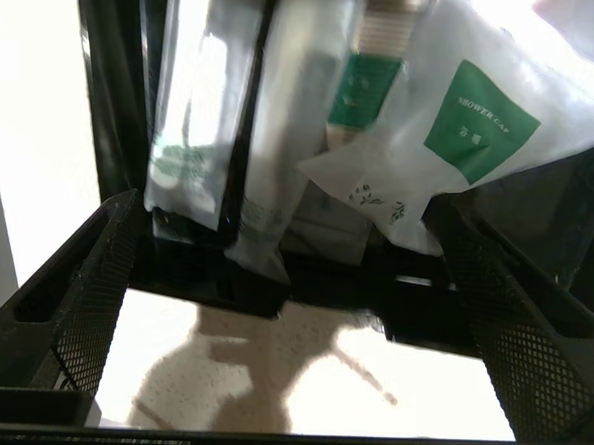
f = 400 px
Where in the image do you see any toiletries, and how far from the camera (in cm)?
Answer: <418, 161>, 14.1 cm
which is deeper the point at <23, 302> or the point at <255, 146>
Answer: the point at <255, 146>
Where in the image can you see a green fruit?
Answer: green fruit not visible
